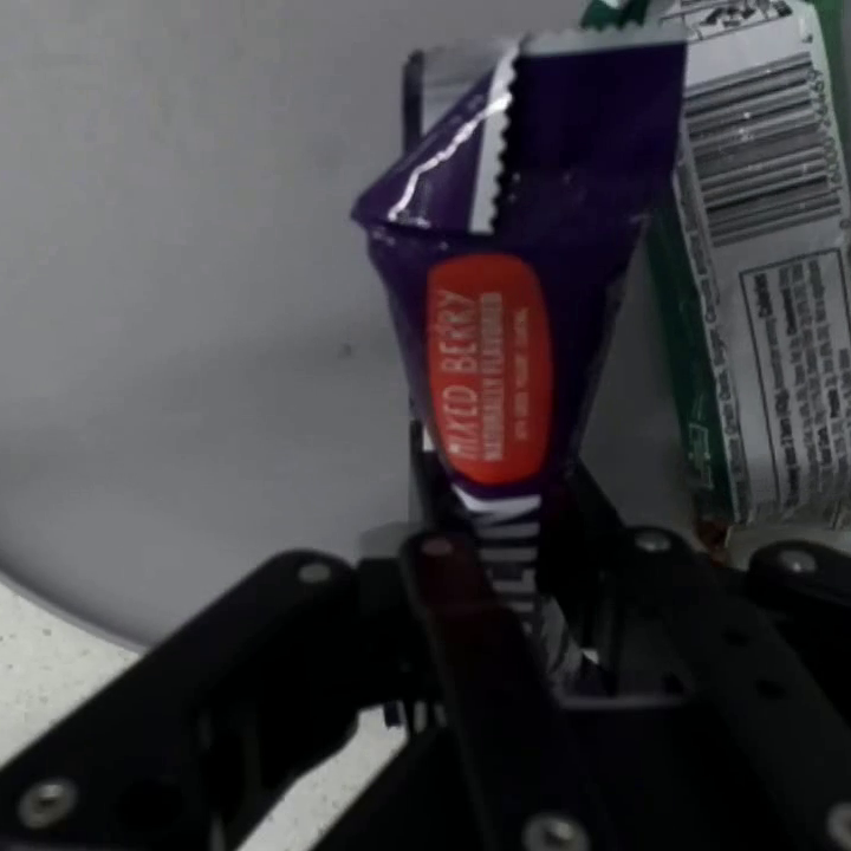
<question>Estimate the distance between the camera and the printed barcode near (754, 114). Report lengths in cm. Round it.</question>
<answer>17 cm.</answer>
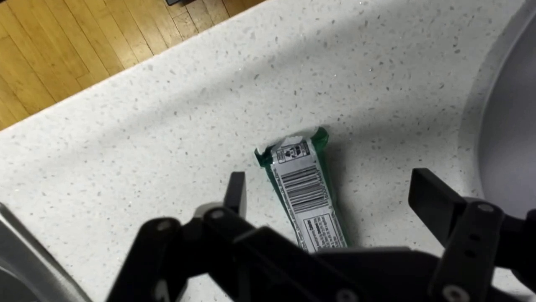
<question>Estimate the distance between the camera and the printed barcode. Report lengths in cm. Round it.</question>
<answer>21 cm.</answer>
